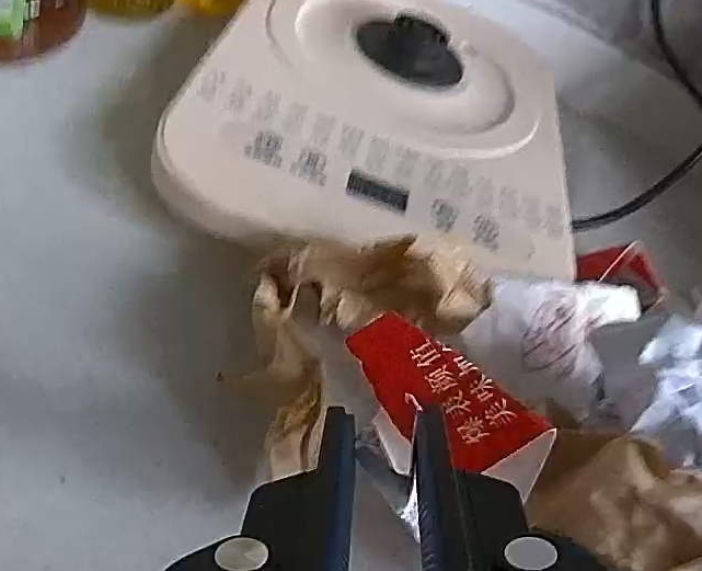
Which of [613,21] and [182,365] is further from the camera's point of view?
[613,21]

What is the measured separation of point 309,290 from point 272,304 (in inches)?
0.57

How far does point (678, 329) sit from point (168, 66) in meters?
0.245

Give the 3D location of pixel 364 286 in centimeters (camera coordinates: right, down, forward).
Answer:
(0.4, 0.0, 20.9)

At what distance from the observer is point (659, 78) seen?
38.7 centimetres

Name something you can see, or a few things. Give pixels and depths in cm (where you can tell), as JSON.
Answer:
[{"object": "brown paper", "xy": [369, 285], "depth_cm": 20.9}, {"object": "red-and-white wrapper", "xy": [446, 395]}]

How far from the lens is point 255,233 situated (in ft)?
0.736

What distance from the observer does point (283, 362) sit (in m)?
0.192

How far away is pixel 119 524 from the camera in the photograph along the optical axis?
0.171 meters

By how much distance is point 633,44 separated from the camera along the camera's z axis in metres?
0.385

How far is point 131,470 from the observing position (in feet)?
0.600

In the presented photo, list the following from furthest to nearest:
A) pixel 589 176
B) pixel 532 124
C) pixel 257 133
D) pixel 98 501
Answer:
1. pixel 589 176
2. pixel 532 124
3. pixel 257 133
4. pixel 98 501

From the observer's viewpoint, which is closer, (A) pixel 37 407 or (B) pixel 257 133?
(A) pixel 37 407

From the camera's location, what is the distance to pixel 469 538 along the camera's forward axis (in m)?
0.084

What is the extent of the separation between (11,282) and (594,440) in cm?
18.9

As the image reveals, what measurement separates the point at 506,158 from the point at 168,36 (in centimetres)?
17.5

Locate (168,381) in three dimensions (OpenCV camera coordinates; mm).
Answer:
(-57, 30, 204)

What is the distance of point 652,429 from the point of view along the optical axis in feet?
0.606
